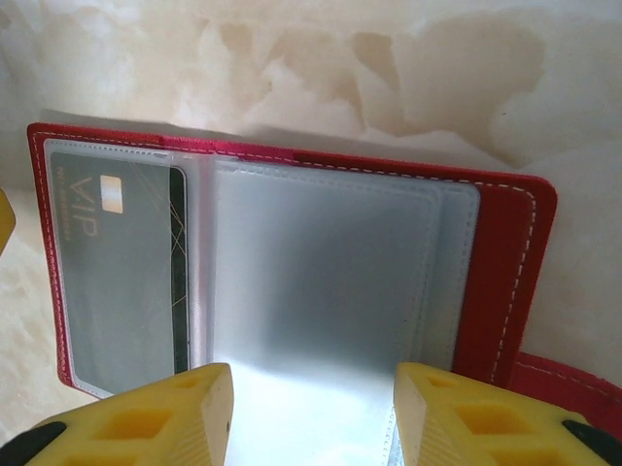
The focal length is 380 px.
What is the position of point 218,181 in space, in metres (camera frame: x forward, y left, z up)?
(0.106, 0.026, 0.016)

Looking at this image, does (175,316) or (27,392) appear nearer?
(175,316)

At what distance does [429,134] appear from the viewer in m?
0.086

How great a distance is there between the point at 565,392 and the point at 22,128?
189 millimetres

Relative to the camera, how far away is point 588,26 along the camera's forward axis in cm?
7.0

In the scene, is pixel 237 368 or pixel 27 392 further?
pixel 27 392

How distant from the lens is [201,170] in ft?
0.349

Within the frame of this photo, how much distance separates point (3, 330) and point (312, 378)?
165 mm

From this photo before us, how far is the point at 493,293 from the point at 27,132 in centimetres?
15.8

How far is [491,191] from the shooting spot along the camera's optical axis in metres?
0.082

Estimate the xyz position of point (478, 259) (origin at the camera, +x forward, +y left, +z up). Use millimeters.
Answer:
(86, -38, -5)

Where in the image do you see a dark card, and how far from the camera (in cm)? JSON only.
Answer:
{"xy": [117, 291], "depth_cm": 12.9}

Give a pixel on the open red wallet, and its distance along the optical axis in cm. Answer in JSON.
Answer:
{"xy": [501, 272], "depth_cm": 8.5}

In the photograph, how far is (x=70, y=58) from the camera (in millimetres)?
122

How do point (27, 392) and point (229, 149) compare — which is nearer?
point (229, 149)

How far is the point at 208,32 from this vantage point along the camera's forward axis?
0.330 feet

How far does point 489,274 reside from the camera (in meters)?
0.086

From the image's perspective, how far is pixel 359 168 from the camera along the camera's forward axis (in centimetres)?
9.2

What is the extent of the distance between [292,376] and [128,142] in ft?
0.282
